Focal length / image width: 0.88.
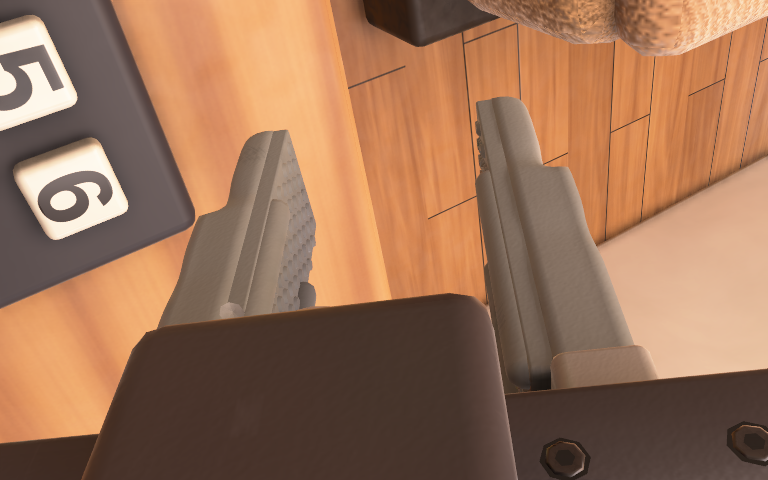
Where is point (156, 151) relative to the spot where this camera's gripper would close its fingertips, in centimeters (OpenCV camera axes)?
(-9.9, -2.1, 13.1)

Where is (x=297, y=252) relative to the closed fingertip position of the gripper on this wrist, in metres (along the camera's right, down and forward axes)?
(-0.020, 0.020, -0.012)

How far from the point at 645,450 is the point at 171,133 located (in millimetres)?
294

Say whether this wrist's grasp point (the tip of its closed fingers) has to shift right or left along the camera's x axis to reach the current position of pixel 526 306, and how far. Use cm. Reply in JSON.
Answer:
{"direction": "right", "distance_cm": 1.9}

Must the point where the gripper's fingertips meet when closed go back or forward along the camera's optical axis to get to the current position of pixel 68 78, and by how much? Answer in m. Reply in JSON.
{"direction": "forward", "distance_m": 0.093}

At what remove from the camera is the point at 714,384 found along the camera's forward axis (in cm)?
7.0

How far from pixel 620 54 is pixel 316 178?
1.332m

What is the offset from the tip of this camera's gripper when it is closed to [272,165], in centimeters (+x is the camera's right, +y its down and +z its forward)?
(-2.4, 0.2, -1.8)

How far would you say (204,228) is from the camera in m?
0.125

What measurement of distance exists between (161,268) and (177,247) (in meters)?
0.014

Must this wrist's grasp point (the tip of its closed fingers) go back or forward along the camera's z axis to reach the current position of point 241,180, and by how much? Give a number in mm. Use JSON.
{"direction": "back", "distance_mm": 21}

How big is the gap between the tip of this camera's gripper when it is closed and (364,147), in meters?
1.152

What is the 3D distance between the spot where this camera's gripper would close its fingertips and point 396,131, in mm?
1175

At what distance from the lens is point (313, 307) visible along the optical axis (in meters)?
0.062

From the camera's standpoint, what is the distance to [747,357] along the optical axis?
1.435 metres

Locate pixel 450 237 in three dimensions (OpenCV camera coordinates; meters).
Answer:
(0.150, -0.006, 1.528)

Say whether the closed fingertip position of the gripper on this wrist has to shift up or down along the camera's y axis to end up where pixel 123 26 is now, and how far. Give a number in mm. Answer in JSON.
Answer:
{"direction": "up", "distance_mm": 74}

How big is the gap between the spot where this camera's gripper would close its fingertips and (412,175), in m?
1.238

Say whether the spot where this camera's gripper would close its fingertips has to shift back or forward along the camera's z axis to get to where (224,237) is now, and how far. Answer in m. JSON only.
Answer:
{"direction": "back", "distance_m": 0.036}

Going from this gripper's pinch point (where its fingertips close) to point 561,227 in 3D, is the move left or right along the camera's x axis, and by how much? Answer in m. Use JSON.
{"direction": "right", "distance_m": 0.027}
